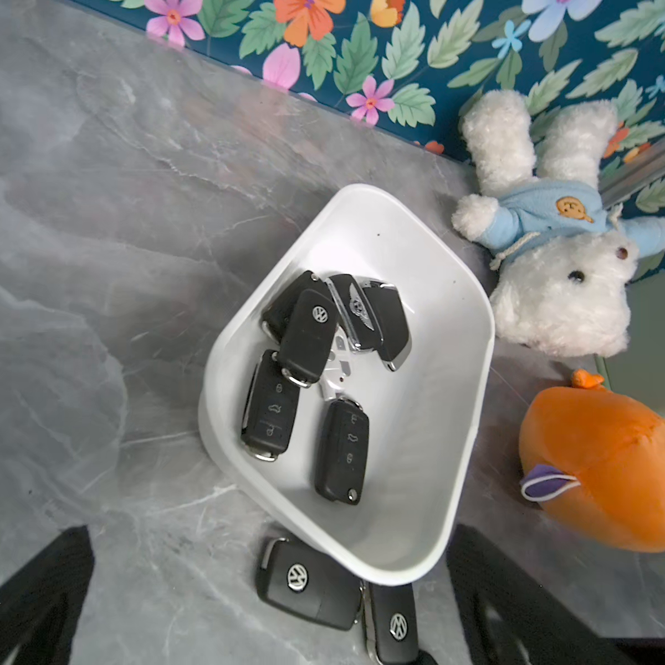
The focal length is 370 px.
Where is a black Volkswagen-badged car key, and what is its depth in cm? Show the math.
Location: (344, 437)
Edges: (318, 447), (367, 454)
Size in pixels = sqrt((367 - 318)^2 + (454 - 447)^2) = 49 px
True size ≈ 3.6 cm
Distance = focal length * true size / size in pixels = 370 * 3.6 / 49 = 27.2 cm
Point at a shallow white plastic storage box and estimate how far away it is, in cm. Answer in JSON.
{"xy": [440, 370], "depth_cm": 31.0}
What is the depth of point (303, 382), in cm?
24.8
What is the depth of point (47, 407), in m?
0.21
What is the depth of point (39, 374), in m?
0.21
